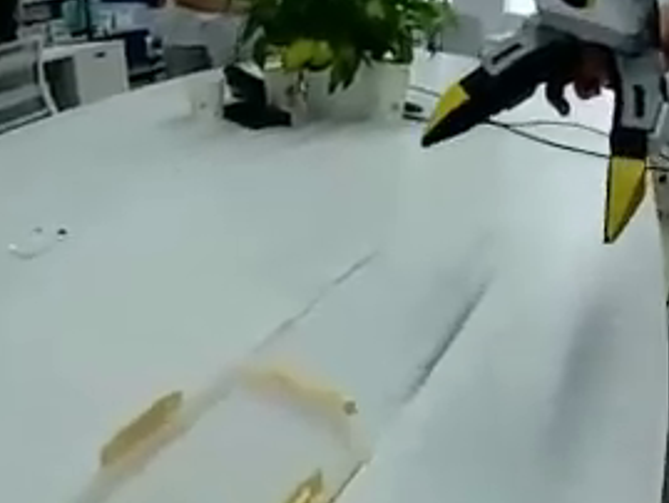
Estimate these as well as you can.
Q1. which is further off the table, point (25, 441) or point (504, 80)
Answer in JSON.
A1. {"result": "point (504, 80)"}

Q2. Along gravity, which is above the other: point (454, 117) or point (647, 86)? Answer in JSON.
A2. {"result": "point (647, 86)"}

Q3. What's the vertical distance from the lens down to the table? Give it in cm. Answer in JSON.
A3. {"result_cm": 23.9}

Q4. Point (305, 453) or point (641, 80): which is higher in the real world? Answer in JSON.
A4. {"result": "point (641, 80)"}

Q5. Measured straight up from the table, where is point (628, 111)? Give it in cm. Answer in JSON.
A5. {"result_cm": 18.9}

